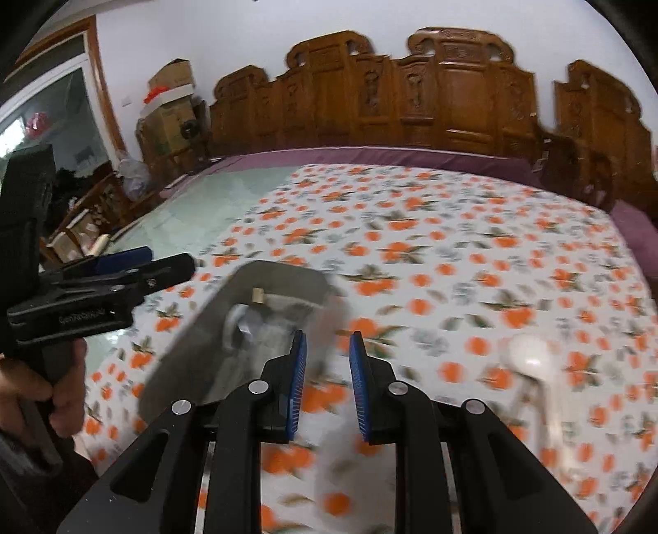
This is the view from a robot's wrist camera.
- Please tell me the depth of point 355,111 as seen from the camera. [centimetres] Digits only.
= 108.6
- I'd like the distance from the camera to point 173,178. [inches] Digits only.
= 58.6
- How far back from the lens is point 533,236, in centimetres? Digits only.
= 30.1
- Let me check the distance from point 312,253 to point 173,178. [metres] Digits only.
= 1.712
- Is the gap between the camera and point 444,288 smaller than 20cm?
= No
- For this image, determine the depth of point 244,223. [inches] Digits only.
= 18.6
